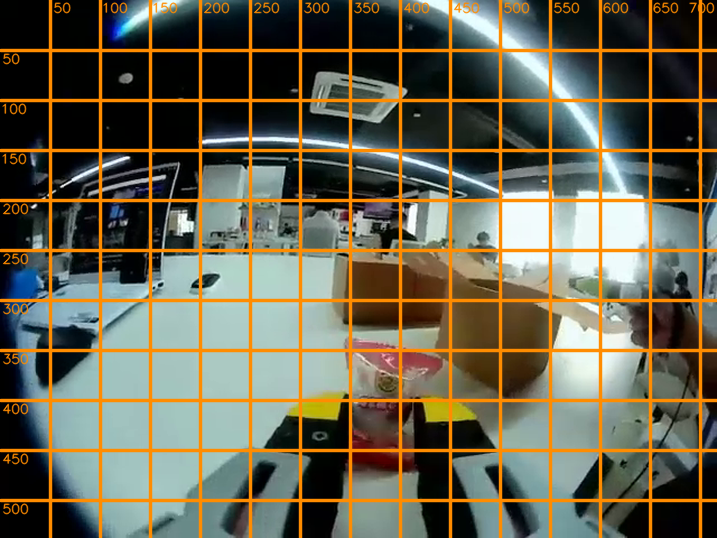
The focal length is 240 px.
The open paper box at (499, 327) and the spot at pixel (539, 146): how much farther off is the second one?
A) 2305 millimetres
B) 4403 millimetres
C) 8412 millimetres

A)

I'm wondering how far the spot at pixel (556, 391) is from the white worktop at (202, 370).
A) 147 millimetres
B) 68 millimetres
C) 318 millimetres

C)

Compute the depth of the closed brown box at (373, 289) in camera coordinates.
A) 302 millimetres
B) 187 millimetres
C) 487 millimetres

A)

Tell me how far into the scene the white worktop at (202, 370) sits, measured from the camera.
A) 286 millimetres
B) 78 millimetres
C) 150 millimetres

C)

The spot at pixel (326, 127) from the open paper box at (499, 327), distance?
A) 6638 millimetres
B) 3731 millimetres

B)

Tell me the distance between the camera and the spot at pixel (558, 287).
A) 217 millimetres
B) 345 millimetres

A)

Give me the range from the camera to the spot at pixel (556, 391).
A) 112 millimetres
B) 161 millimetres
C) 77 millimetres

B)

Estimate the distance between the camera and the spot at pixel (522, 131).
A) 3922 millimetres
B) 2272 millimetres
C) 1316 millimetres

B)

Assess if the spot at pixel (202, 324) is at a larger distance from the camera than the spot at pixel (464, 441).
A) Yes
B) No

A)

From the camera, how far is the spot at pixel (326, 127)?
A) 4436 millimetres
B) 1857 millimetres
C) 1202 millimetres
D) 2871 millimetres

D)

